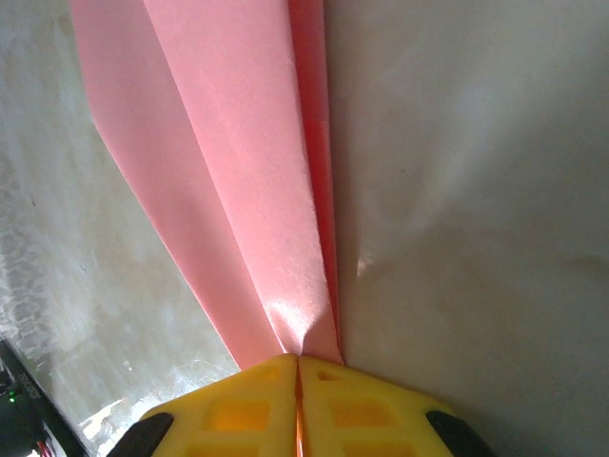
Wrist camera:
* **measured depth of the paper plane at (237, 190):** 0.086 metres.
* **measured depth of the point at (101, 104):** 0.118 metres.
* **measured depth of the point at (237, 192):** 0.086 metres.
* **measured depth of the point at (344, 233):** 0.074 metres.
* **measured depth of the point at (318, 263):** 0.076 metres.
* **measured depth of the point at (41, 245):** 0.212 metres.
